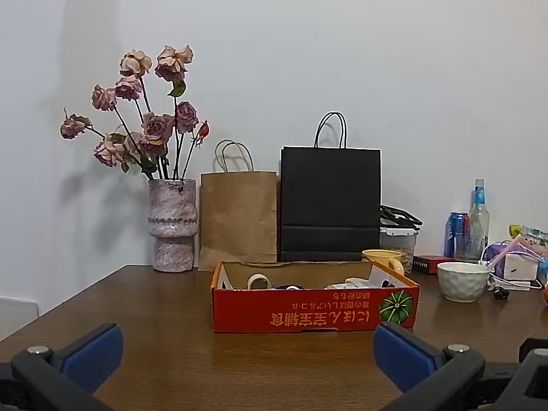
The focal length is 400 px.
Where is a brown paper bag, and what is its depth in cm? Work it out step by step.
Position in the image: (238, 213)
Edge pixels: (200, 205), (275, 206)
Apparent span = sqrt((275 - 200)^2 + (206 - 205)^2) = 75 px
True span ≈ 20.7 cm
Depth = focal length * true span / apparent span = 400 * 20.7 / 75 = 110.4 cm
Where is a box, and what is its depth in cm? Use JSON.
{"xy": [310, 308], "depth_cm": 57.8}
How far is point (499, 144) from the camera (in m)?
1.032
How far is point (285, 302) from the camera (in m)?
0.576
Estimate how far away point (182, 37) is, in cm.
105.5
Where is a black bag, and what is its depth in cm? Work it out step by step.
Position in the image: (328, 187)
Edge pixels: (280, 186), (380, 186)
Apparent span = 380 - 280 = 100 px
True span ≈ 25.3 cm
Depth = focal length * true span / apparent span = 400 * 25.3 / 100 = 101.2 cm
